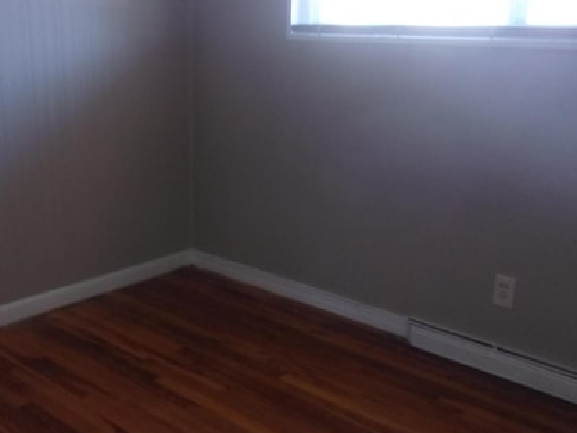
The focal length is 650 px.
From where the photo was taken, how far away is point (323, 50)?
8.45ft

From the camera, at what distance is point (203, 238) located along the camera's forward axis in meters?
3.23

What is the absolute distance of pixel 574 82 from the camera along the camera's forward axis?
204cm

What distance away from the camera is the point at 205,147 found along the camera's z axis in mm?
3099

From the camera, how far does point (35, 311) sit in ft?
8.56

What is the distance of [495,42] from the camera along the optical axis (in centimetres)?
216

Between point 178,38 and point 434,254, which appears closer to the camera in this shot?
point 434,254

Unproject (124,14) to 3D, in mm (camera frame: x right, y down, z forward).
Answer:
(-700, -860, 2719)

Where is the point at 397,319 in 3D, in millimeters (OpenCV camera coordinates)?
(424, 406, 2580)

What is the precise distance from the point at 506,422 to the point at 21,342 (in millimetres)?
1723

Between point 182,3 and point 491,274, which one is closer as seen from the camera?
point 491,274

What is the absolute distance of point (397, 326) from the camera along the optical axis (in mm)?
2584

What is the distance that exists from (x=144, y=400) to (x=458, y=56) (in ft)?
5.06

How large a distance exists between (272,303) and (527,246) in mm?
1106

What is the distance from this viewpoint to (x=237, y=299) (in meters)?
2.88

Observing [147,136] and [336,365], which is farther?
[147,136]

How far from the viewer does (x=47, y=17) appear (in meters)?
2.43

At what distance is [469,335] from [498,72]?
92cm

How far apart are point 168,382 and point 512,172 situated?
52.7 inches

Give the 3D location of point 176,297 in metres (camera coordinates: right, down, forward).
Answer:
(-0.50, 0.36, 2.87)

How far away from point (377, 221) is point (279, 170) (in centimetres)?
52
